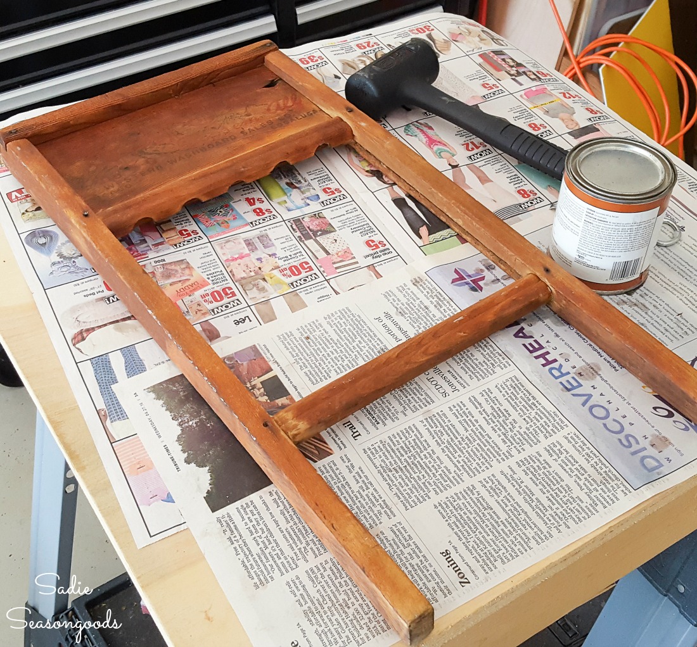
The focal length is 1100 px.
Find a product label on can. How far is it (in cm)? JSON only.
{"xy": [602, 240], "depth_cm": 87.4}
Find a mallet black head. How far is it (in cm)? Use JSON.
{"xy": [391, 77], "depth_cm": 106.8}
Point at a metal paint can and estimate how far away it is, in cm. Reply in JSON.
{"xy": [612, 213], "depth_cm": 85.1}
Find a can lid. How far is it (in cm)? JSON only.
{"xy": [620, 171], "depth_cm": 87.5}
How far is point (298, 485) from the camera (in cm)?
75.7
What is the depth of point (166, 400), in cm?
84.5
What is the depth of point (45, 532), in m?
1.08
